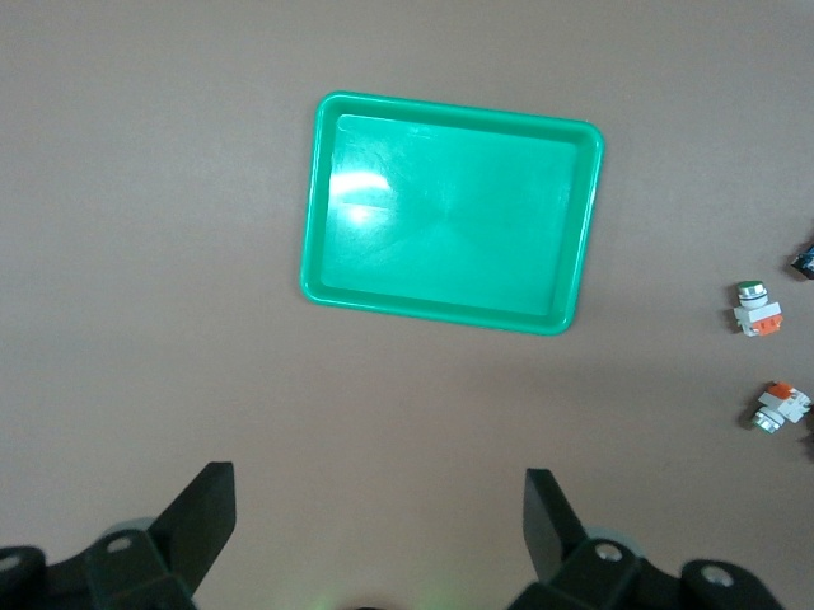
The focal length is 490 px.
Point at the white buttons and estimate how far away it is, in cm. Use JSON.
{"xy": [756, 310], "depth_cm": 58.5}
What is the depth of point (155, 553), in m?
0.103
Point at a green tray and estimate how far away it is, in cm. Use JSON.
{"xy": [452, 214], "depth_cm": 60.7}
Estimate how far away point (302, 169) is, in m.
0.605
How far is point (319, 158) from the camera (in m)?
0.586
